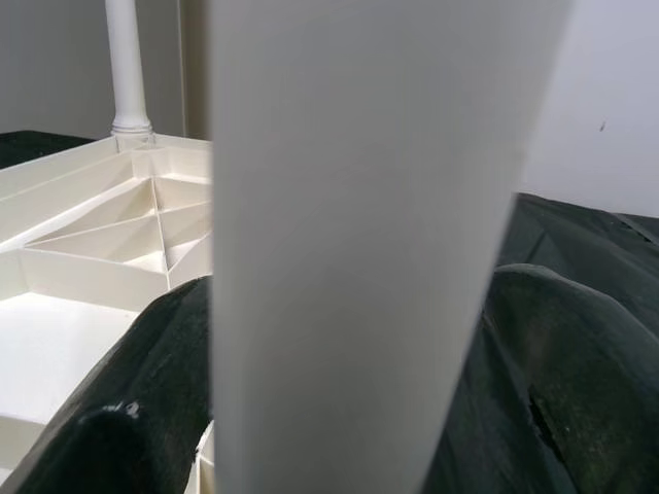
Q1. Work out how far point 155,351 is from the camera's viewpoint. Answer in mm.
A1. From the viewpoint of this photo, point 155,351 is 64 mm away.

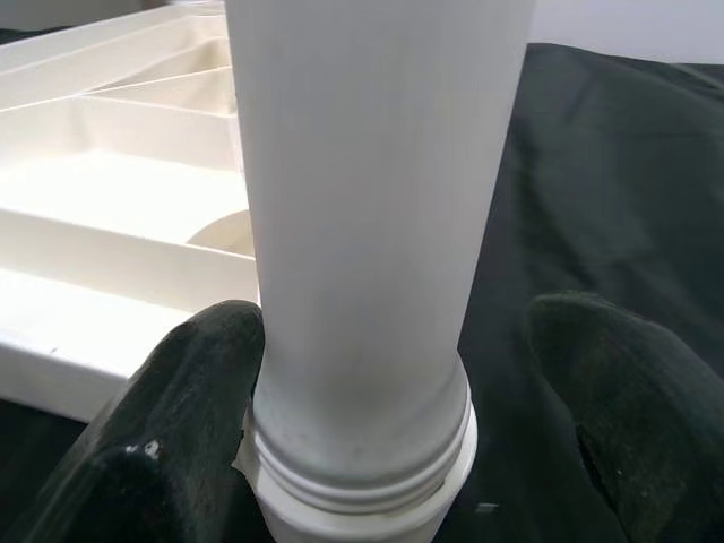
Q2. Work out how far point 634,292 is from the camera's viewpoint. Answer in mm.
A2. From the viewpoint of this photo, point 634,292 is 172 mm away.

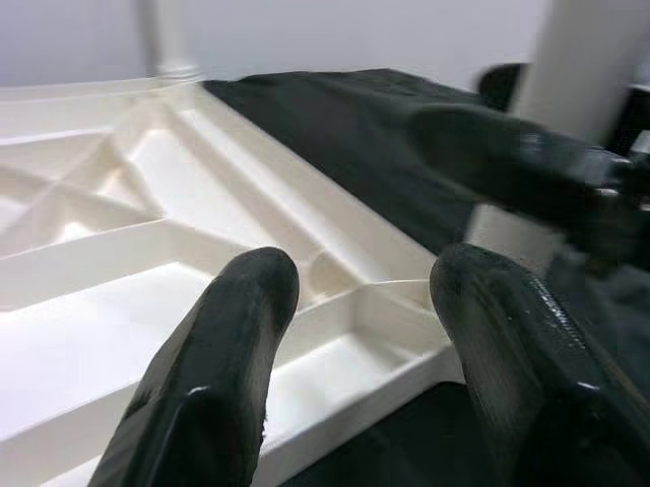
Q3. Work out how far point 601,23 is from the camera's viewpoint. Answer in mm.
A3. From the viewpoint of this photo, point 601,23 is 129 mm away.

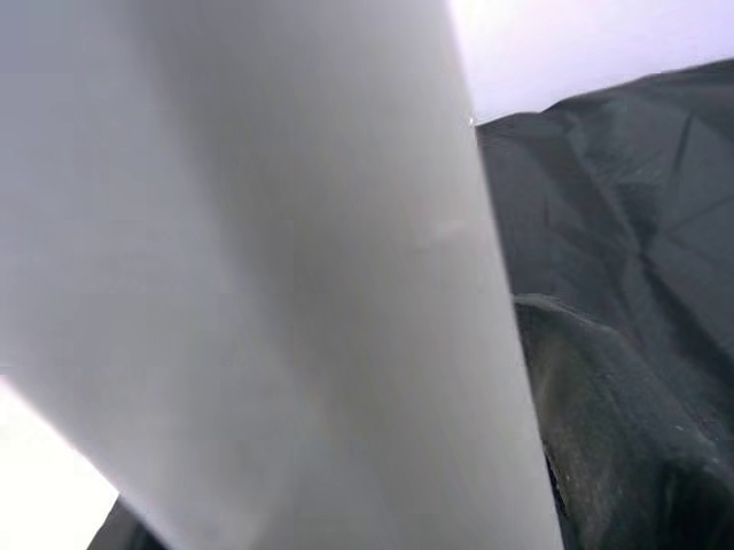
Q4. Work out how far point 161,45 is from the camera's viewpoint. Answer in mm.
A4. From the viewpoint of this photo, point 161,45 is 82 mm away.

